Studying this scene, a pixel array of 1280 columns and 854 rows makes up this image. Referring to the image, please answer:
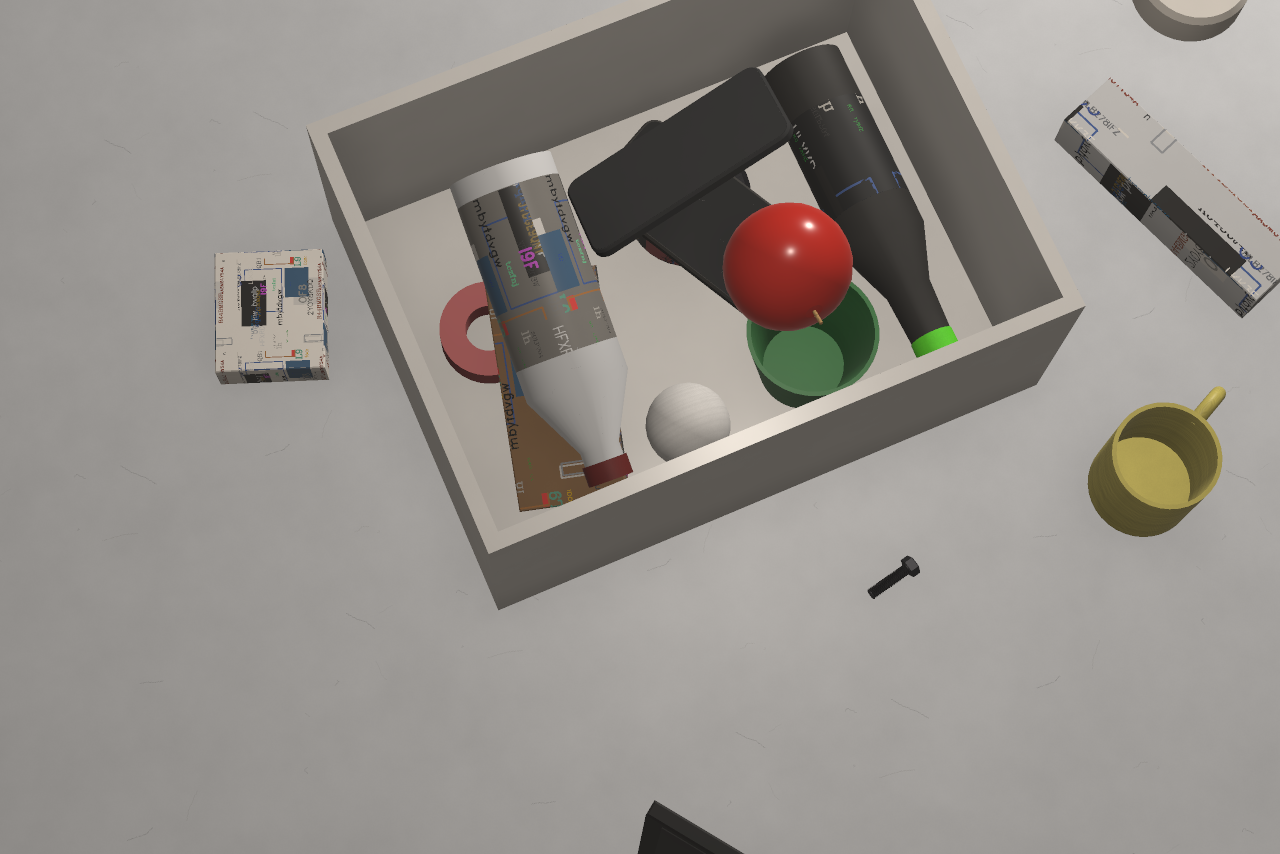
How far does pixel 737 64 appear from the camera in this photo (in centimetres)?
169.7

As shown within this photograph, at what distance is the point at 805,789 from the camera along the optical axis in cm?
158.2

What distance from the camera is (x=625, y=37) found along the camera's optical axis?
1.573 metres

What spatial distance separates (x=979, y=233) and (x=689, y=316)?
20.6 cm

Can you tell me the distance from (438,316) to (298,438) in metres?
0.127

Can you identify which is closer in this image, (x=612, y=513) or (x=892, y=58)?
(x=612, y=513)

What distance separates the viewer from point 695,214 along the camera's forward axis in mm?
1594

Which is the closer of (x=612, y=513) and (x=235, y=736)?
(x=612, y=513)

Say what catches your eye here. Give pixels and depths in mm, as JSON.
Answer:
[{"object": "bottle", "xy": [548, 305], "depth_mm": 1501}]

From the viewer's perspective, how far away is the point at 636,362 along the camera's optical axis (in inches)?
65.20

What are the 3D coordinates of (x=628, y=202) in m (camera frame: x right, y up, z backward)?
(-0.007, 0.145, -1.561)

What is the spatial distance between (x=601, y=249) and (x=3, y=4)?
49.7cm

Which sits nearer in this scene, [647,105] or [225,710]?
[225,710]

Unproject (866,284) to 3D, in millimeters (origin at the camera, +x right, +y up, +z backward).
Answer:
(157, 99, -1675)

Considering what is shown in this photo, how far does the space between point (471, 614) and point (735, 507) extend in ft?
0.624

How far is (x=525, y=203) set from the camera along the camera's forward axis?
1501mm

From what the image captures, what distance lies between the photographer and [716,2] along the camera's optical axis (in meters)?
1.581

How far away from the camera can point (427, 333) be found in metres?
1.658
